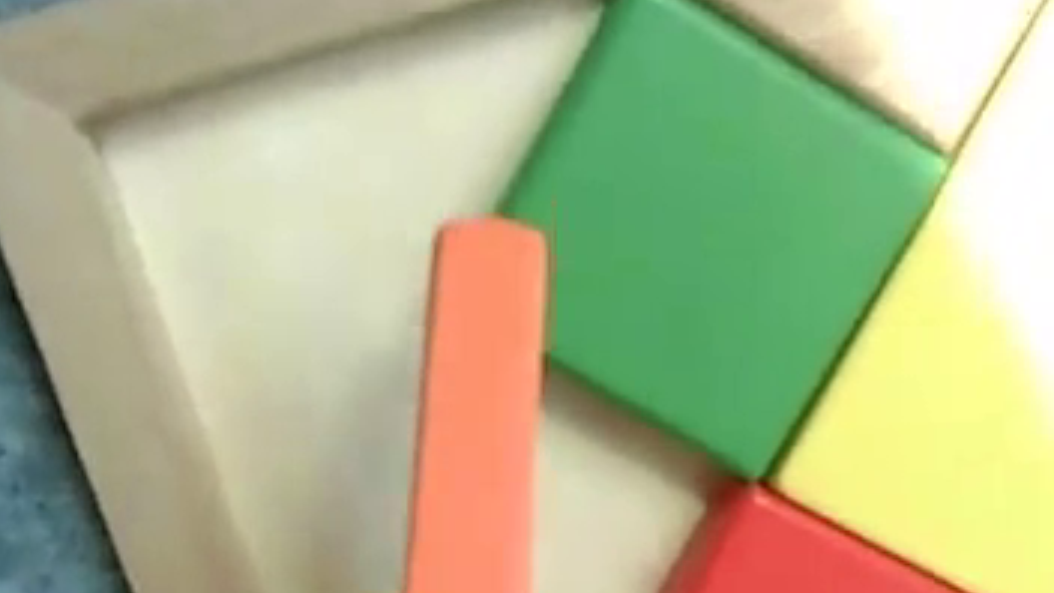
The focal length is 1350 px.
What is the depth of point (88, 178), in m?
0.124
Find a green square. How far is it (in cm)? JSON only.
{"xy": [726, 205], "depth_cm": 12.6}
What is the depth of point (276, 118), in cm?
12.8
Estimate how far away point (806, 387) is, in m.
0.130
